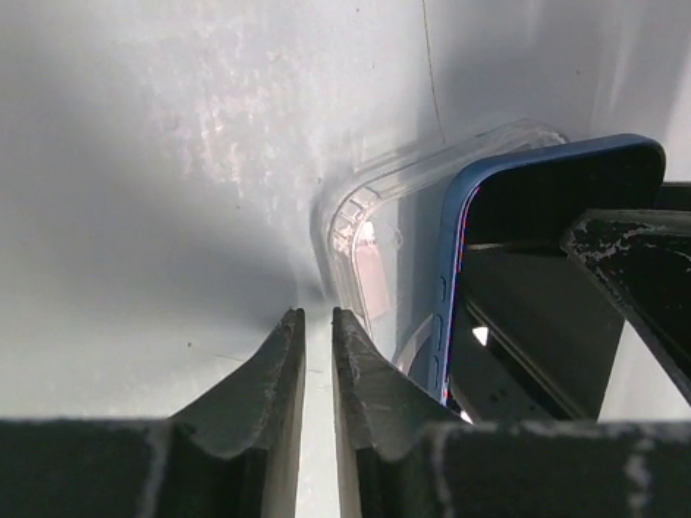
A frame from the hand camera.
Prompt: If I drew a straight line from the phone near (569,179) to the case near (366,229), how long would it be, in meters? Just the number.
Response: 0.053

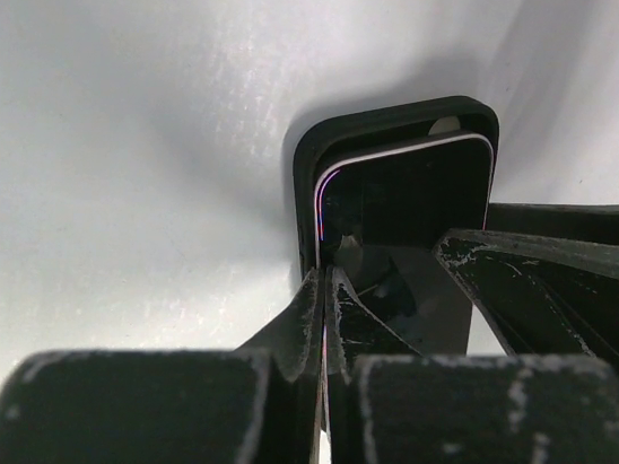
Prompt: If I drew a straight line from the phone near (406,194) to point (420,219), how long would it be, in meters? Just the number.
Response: 0.014

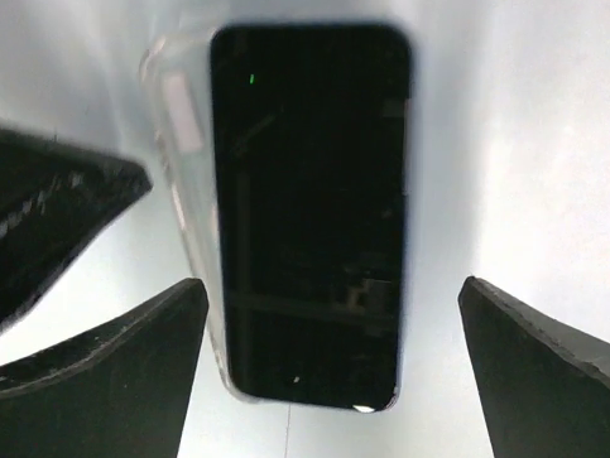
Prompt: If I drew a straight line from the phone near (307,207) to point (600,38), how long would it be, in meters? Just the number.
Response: 0.122

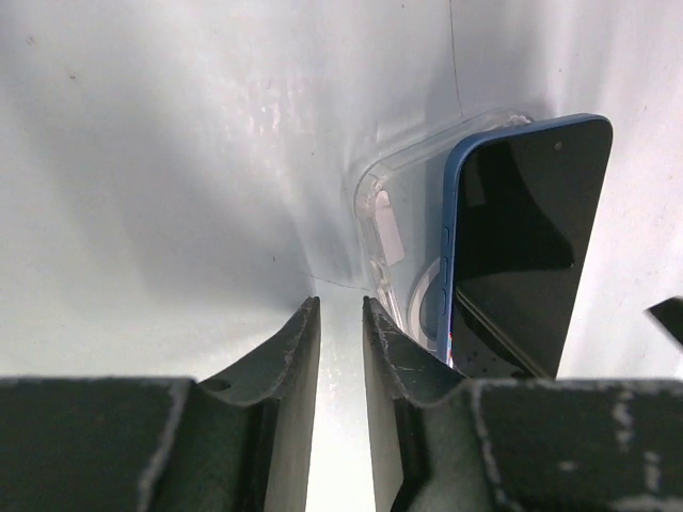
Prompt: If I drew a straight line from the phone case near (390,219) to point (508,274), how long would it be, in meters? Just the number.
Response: 0.062

